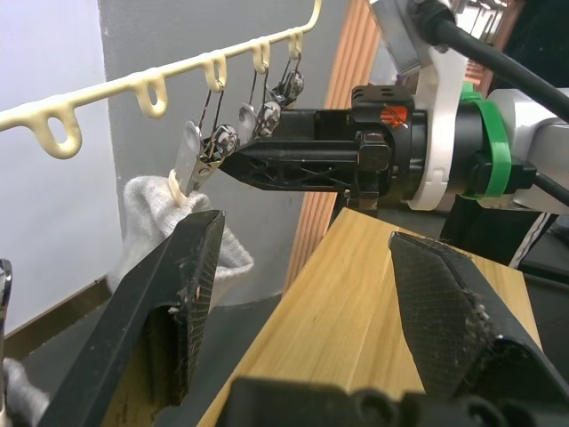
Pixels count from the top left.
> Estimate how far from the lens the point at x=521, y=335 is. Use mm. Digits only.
61
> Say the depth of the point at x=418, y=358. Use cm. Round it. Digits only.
8
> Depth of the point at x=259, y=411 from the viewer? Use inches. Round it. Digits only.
2
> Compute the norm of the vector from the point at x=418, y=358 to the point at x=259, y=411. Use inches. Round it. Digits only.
2
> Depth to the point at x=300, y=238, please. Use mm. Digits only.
577
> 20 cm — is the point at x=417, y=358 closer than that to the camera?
Yes.
